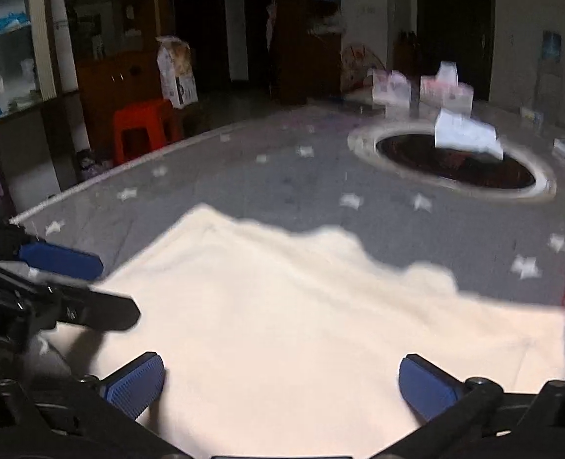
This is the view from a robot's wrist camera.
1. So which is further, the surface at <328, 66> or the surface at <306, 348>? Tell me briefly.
The surface at <328, 66>, by depth.
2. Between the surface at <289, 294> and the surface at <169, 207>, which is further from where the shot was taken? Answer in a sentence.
The surface at <169, 207> is further away.
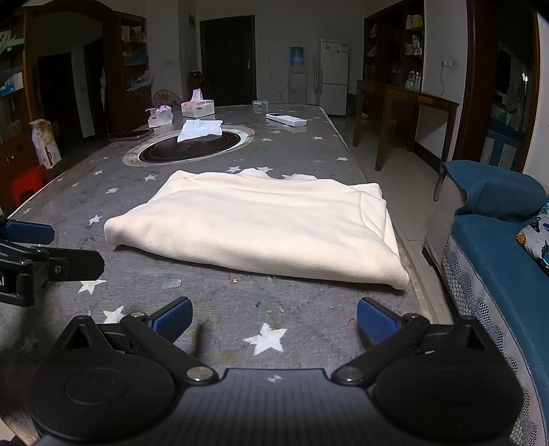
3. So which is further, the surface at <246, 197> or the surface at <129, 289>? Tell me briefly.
The surface at <246, 197>, by depth.
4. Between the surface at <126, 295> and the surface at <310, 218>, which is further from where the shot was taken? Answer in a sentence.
The surface at <310, 218> is further away.
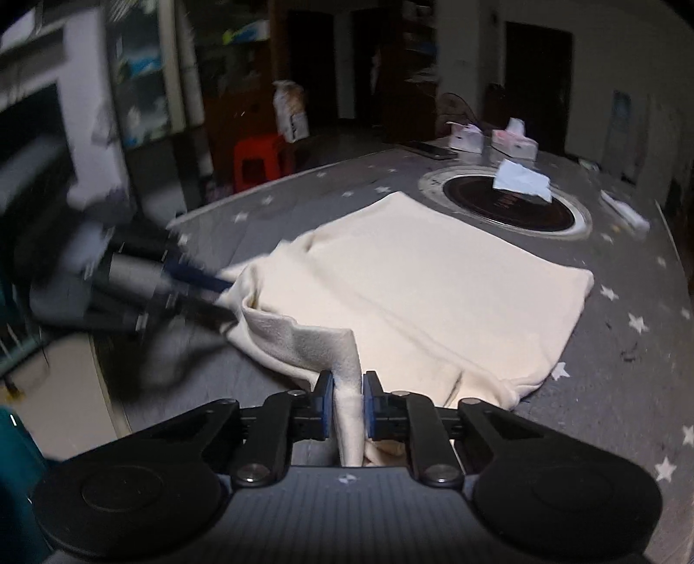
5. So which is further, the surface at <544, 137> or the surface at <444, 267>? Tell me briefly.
The surface at <544, 137>, by depth.
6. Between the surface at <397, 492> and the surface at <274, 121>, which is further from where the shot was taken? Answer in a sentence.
The surface at <274, 121> is further away.
